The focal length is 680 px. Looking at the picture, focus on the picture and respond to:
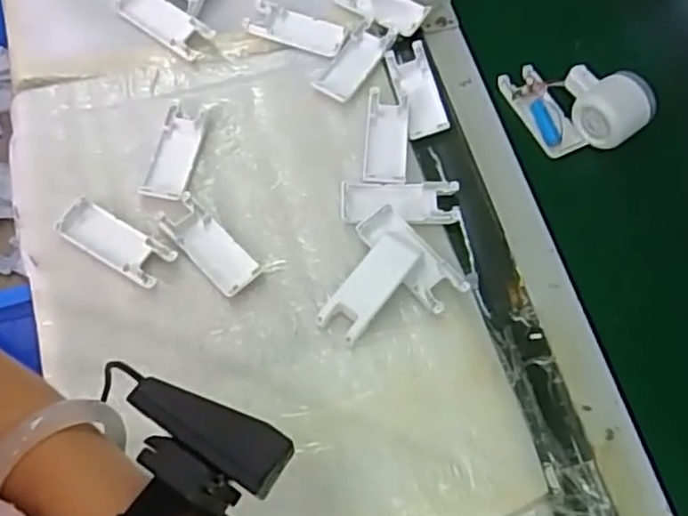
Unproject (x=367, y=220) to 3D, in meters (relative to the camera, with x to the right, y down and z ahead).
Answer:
(0.020, -0.033, 0.602)

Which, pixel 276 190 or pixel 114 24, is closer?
pixel 276 190

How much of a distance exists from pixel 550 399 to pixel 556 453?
42 millimetres

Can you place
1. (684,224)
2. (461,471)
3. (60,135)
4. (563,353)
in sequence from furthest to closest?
(684,224) > (60,135) > (563,353) > (461,471)

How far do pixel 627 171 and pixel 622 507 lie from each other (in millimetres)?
486

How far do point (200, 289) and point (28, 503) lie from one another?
30.6 centimetres

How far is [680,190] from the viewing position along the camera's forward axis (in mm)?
865

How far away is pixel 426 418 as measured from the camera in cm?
53.8

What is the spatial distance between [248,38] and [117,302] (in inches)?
11.80

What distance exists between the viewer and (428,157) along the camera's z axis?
646mm

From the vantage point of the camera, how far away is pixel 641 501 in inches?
20.83

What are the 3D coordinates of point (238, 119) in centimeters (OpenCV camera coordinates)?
(-10.2, -13.3, 65.6)

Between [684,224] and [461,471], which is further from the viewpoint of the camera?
[684,224]

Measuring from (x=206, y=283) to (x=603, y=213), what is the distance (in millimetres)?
565

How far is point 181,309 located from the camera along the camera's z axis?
0.580m

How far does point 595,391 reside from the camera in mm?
565

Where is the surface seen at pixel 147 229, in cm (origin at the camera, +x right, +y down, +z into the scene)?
(-17.2, -2.5, 59.7)

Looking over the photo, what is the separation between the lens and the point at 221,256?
597 mm

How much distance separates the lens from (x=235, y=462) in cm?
28.3

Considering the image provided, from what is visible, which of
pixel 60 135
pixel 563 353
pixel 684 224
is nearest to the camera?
pixel 563 353

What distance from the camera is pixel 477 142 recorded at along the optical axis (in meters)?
0.670

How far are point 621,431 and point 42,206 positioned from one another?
0.527 meters
